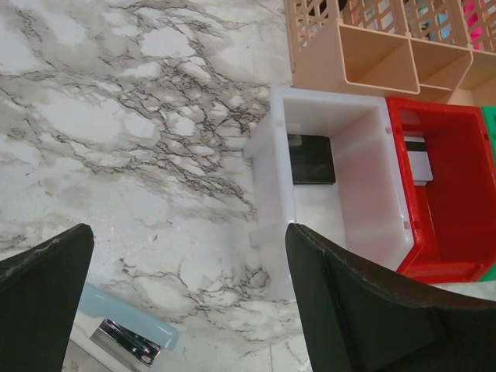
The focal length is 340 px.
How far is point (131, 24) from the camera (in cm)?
36.2
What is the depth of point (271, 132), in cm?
29.0
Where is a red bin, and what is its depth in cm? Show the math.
Position in the image: (462, 223)
Endpoints: (447, 105), (458, 281)
Apparent span = √((458 - 447)² + (281 - 105)²) = 176 px
True span ≈ 18.1 cm
Distance = focal length · true span / apparent span = 340 · 18.1 / 176 = 35.0 cm
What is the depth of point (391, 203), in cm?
30.2
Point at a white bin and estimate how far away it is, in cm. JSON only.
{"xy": [353, 210], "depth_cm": 34.9}
